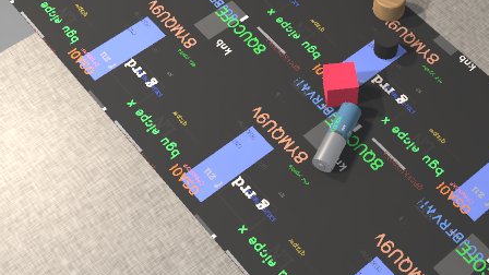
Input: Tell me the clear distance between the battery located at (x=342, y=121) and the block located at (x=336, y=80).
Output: 6 mm
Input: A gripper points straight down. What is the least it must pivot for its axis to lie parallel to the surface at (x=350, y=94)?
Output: 0°
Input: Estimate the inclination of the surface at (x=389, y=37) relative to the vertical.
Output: 90°
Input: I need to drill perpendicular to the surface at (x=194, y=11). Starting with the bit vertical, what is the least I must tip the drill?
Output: 0°
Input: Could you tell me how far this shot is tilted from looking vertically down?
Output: 30°
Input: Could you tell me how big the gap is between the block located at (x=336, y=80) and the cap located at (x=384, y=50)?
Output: 38 mm
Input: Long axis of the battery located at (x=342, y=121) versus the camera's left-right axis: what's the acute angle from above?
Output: 62°
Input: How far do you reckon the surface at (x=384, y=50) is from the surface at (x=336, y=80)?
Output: 70 mm
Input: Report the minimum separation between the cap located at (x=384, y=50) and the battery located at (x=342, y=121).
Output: 75 mm
